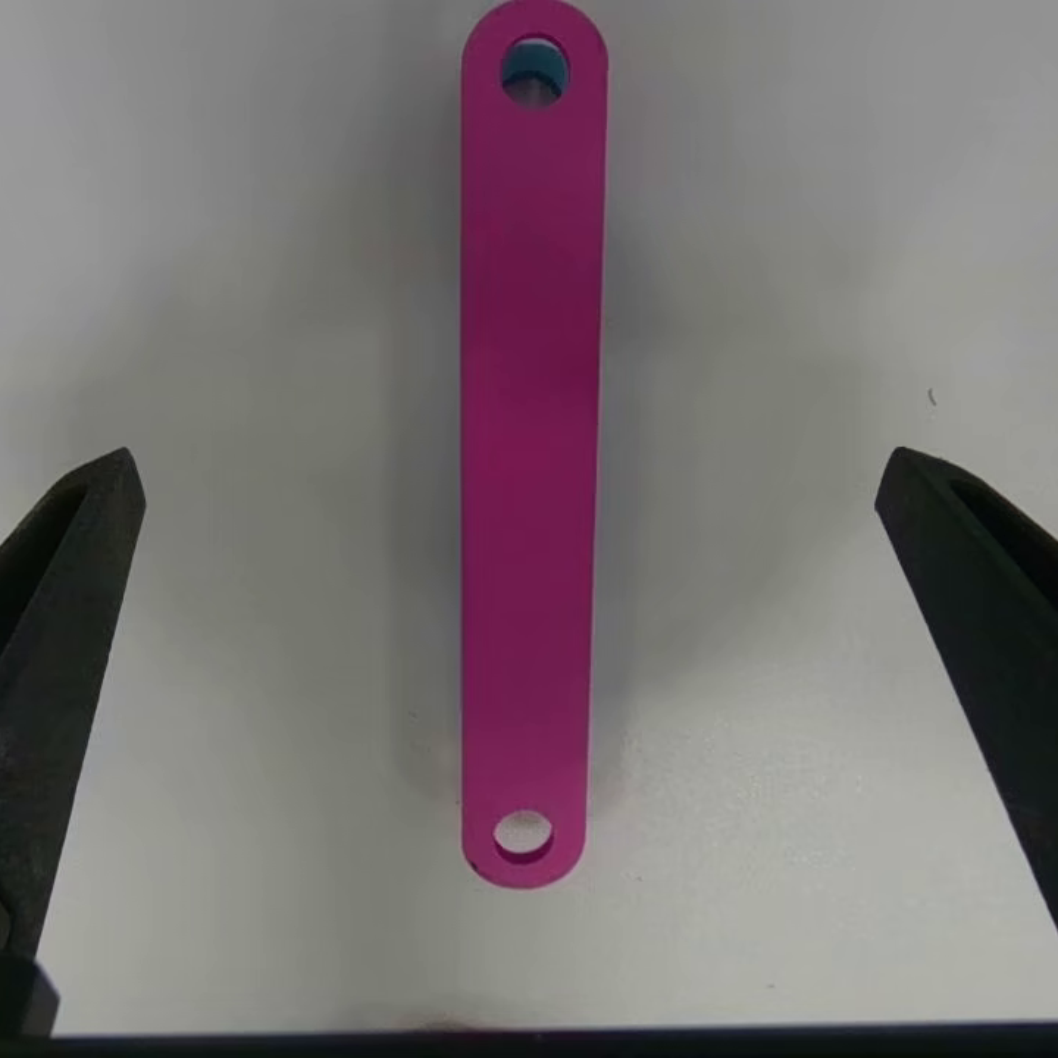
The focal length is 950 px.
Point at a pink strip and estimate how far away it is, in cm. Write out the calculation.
Location: (529, 456)
Edges: (462, 442), (597, 445)
Size in the image = √((597 - 462)² + (445 - 442)²) = 135 px
Actual size ≈ 1.9 cm
Depth = focal length × actual size / size in the image = 950 × 1.9 / 135 = 13.4 cm
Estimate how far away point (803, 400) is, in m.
0.153
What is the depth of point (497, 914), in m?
0.169
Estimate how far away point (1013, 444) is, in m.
0.155
